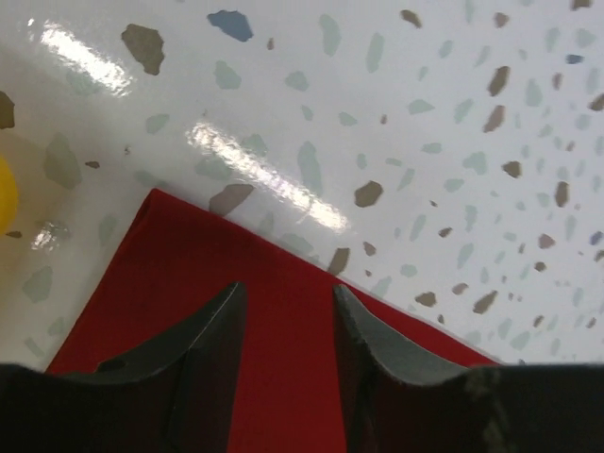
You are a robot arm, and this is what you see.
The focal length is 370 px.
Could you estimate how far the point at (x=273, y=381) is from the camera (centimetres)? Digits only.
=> 21.4
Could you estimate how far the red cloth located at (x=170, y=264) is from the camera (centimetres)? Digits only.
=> 16.9
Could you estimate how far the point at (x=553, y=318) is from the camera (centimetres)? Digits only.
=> 31.6
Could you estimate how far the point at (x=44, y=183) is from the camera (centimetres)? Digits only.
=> 14.9
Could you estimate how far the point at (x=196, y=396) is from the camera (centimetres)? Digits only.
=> 7.9
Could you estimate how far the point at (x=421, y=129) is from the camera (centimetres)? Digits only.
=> 21.4
